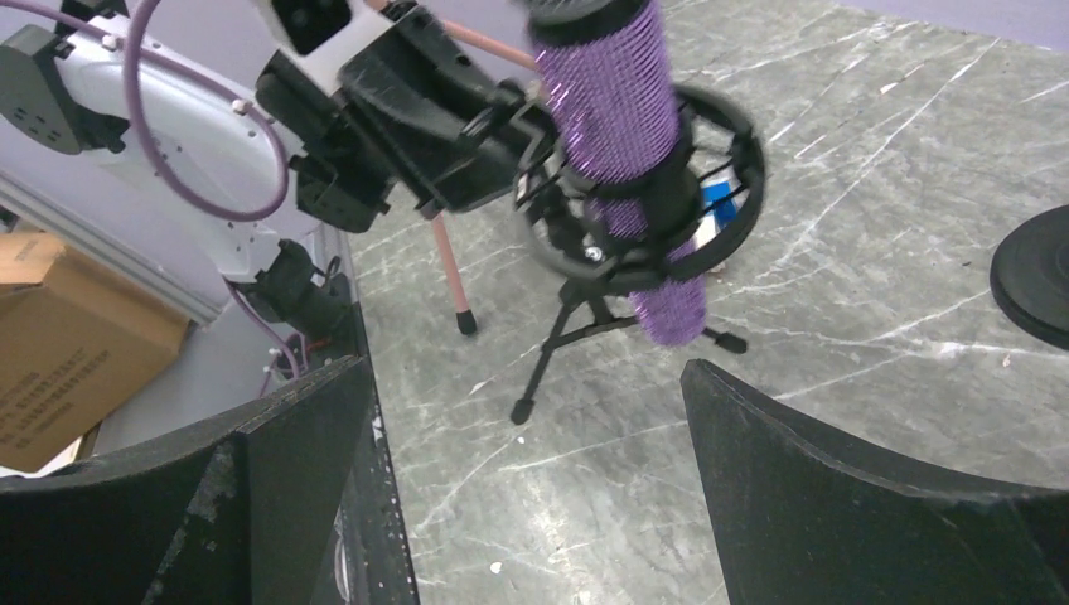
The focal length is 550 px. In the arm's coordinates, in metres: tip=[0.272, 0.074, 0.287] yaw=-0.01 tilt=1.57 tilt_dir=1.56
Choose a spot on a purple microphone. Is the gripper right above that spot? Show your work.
Purple microphone: at (595, 37)
Where the gripper would land: (745, 589)
Error right in the picture ≈ 0.041 m, ignoring height (the point only appears left of the landing spot because of the viewpoint)
Error up in the picture ≈ 0.094 m
Picture right, in the arm's axes = (cos(yaw), sin(yaw)) = (cos(-0.01), sin(-0.01)) = (1.000, -0.010)
Picture up, in the arm's axes = (-sin(yaw), cos(yaw)) = (0.010, 1.000)
Move = error right × picture right + error up × picture up = 0.041 × (1.000, -0.010) + 0.094 × (0.010, 1.000) = (0.042, 0.094) m
New position = tip + move = (0.272, 0.074) + (0.042, 0.094) = (0.314, 0.168) m
Length of the move = √(0.042² + 0.094²) = 0.103 m
Lined up (within 0.02 m)? 0.103 ≥ 0.02, so no
